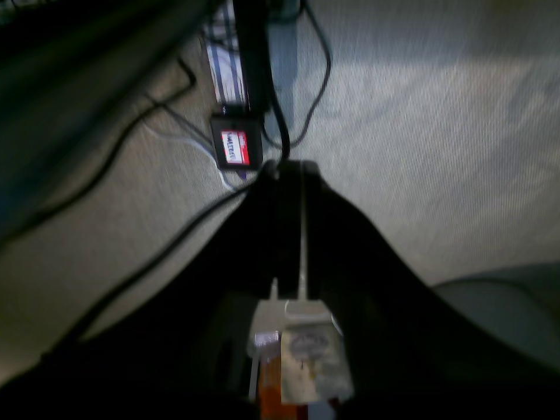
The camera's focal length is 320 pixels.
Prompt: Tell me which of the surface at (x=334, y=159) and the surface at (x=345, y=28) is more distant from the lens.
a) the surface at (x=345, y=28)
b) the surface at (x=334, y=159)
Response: b) the surface at (x=334, y=159)

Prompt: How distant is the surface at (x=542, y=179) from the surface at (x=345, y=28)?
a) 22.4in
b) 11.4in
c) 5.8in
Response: a) 22.4in

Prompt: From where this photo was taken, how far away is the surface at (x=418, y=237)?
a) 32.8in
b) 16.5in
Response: a) 32.8in

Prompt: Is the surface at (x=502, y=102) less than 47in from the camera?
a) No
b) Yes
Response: b) Yes

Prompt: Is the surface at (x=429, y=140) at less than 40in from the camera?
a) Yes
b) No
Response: a) Yes

